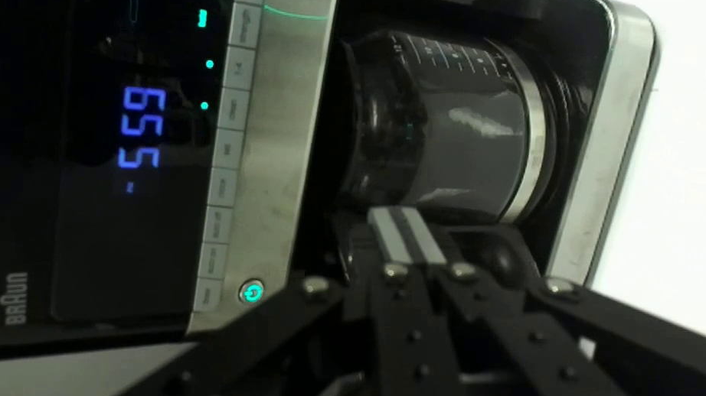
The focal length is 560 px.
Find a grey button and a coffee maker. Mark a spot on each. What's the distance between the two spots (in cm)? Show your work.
Grey button: pixel (246, 14), depth ≈ 21.4 cm
Coffee maker: pixel (253, 79), depth ≈ 22.2 cm
Difference in the image plane ≈ 2.3 cm
Depth difference = 22.2 - 21.4 = 0.8 cm
Distance = √(difference in the image plane² + depth difference²) = √(2.3² + 0.8²) = 2.4 cm
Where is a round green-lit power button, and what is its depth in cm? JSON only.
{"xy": [253, 287], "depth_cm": 25.0}
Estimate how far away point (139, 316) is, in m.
0.233
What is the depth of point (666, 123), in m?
0.338
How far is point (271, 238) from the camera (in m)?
0.246
